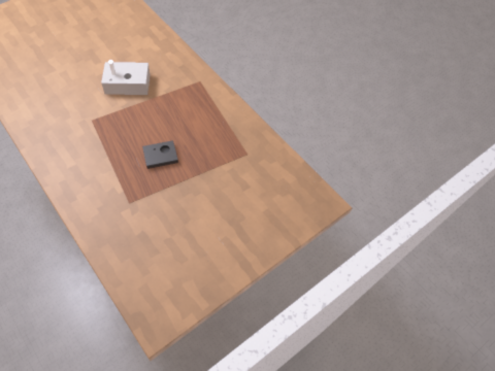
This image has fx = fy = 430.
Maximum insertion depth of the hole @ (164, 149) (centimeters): 1
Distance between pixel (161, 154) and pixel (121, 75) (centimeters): 26
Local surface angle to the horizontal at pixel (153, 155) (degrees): 1
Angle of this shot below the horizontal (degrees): 59
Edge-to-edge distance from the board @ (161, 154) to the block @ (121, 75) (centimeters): 18
